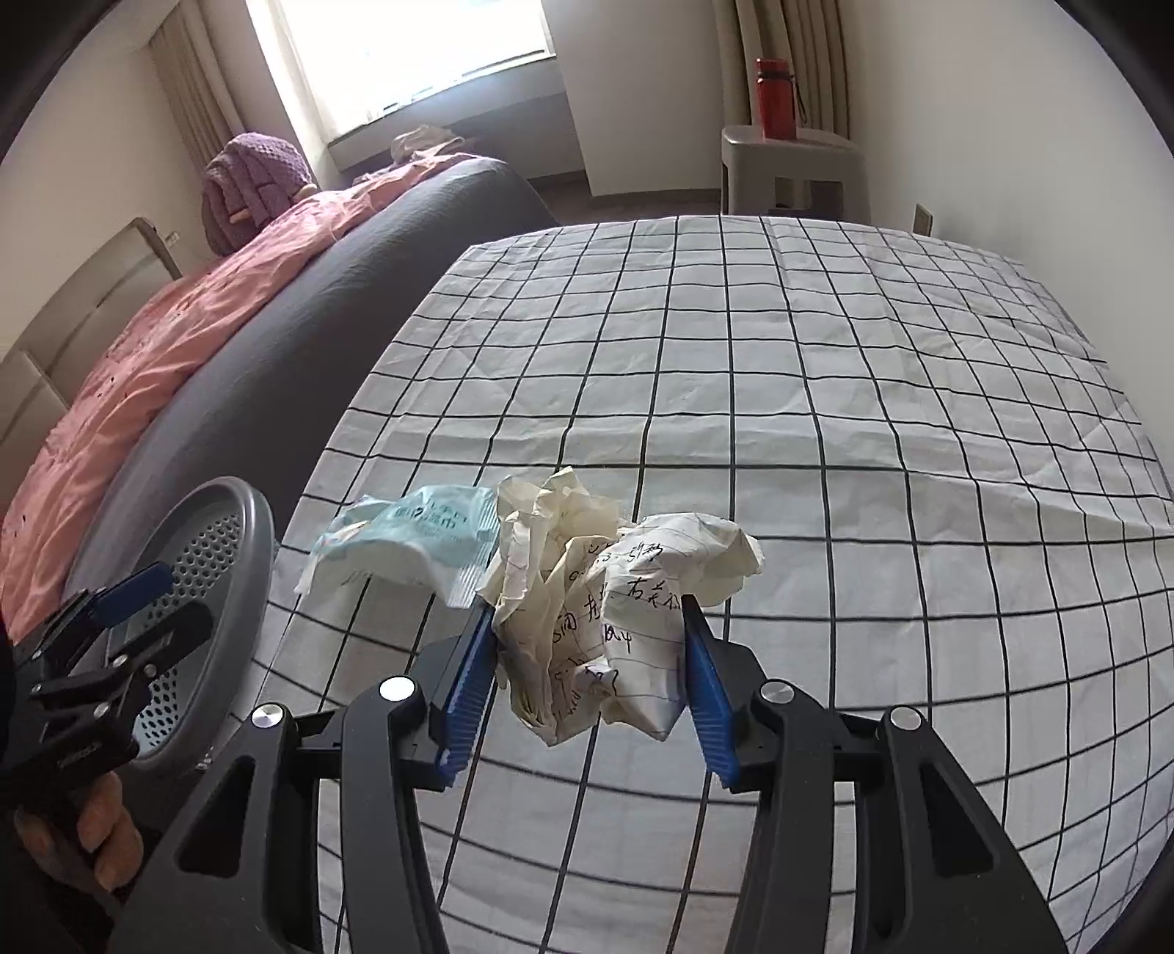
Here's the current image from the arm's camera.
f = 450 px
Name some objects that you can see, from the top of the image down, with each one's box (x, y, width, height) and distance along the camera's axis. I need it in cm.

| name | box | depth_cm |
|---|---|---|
| gray plastic stool | [721, 125, 150, 100] | 63.0 |
| bed | [66, 159, 488, 433] | 44.4 |
| light blue plastic wrapper | [296, 485, 203, 123] | 19.9 |

